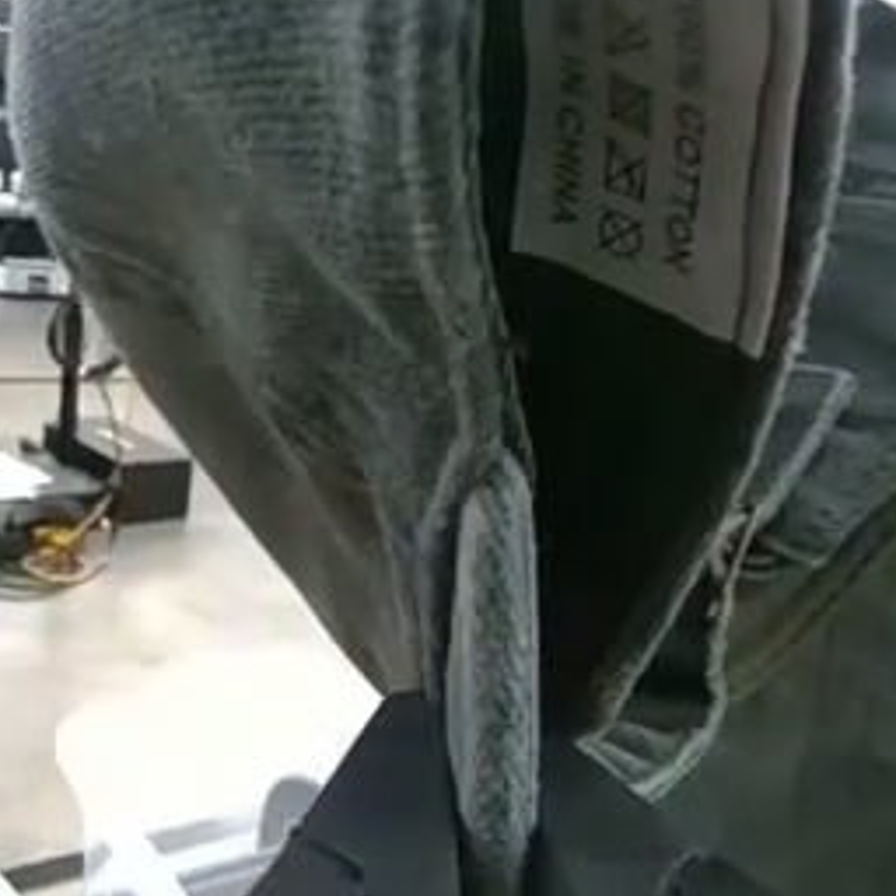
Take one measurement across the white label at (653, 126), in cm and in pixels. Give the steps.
Real span ~ 2.0 cm
Endpoints: (525, 123), (756, 129)
Apparent span = sqrt((756 - 525)**2 + (129 - 123)**2) = 231 px
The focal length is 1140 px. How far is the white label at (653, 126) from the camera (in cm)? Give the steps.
Distance = focal length * real span / apparent span = 1140 * 2.0 / 231 = 9.9 cm
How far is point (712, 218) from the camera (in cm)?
10.2
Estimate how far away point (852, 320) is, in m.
0.160
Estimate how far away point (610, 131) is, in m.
0.102
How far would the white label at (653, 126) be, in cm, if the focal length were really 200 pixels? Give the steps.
Distance = focal length * real span / apparent span = 200 * 2.0 / 231 = 1.7 cm
